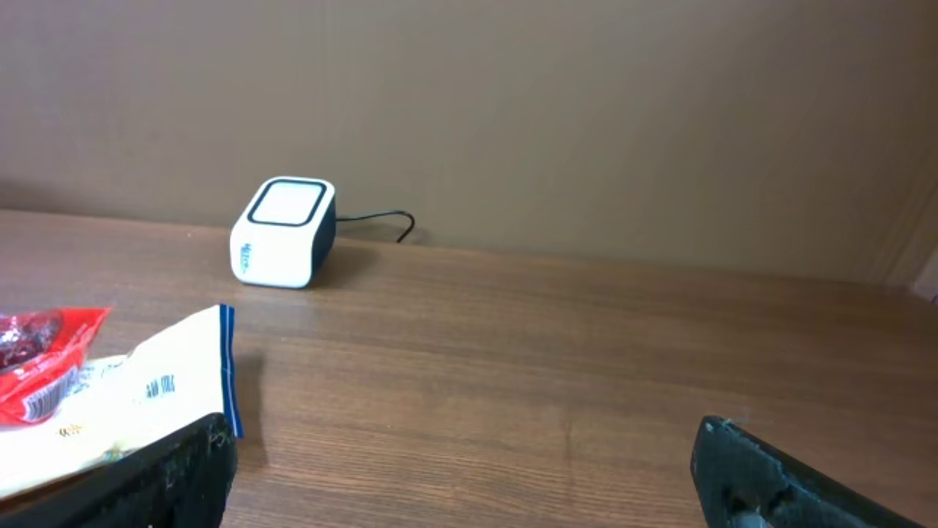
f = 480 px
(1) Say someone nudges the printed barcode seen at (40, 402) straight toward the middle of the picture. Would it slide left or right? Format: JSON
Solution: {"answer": "right"}
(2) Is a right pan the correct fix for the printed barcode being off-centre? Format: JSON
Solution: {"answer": "no"}
